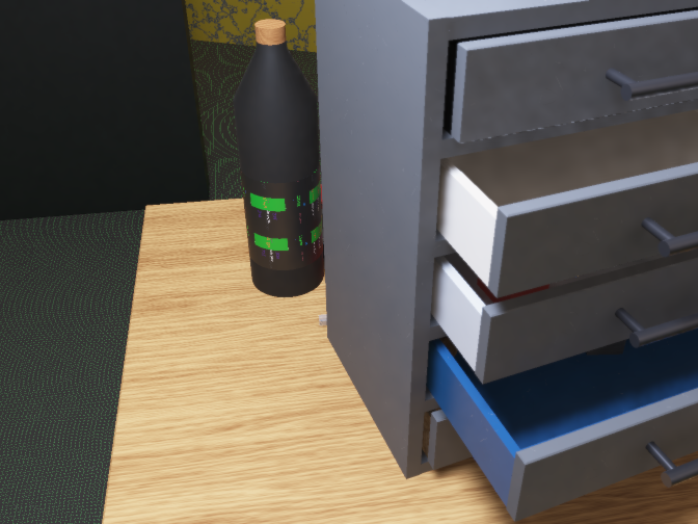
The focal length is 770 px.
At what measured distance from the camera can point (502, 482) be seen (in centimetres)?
55.2

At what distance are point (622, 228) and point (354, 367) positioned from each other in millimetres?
350

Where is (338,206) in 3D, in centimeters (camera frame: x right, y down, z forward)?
(-1.0, -5.1, 70.5)

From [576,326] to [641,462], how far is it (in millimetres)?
119

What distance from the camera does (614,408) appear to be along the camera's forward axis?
627 mm

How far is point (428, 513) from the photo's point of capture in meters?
0.664

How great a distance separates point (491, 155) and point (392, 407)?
23.9 centimetres

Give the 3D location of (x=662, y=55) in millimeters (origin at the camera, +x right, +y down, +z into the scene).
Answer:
(215, -142, 515)

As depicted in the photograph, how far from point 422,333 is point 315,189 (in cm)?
30.7

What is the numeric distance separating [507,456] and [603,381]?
0.543ft

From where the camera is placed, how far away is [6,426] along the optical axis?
169.5cm

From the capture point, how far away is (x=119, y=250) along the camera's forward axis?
7.338 feet

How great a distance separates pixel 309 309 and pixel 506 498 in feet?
1.301

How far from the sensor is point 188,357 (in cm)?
83.2

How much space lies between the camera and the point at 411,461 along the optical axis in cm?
68.1

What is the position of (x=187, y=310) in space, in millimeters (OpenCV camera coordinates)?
(-186, 56, 896)

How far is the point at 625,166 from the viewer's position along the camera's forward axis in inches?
24.86

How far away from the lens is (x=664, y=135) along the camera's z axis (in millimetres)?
679
